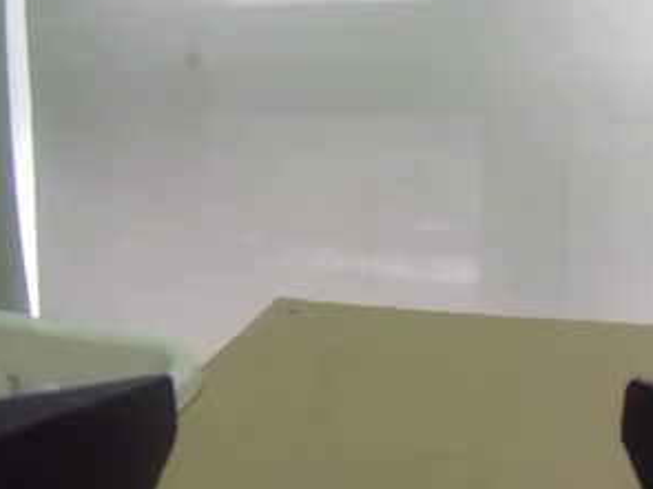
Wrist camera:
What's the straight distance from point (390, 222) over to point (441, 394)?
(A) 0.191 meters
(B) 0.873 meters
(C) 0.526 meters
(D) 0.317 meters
(D)
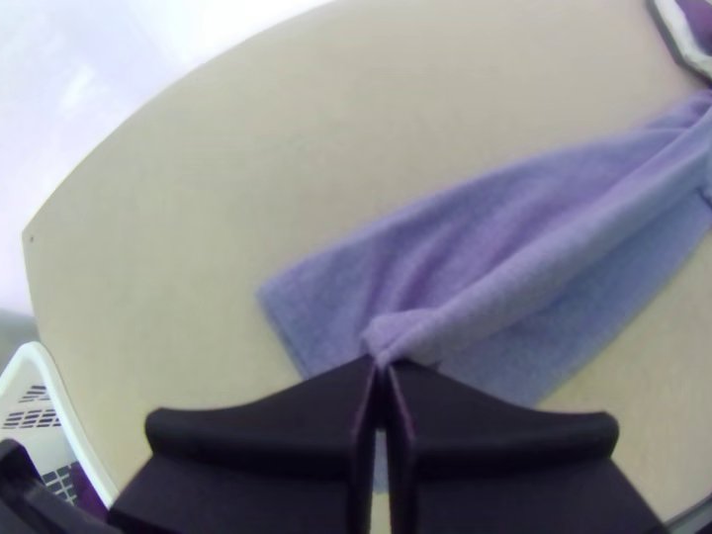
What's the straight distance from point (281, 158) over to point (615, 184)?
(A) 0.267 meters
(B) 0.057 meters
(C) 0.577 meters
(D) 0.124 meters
(A)
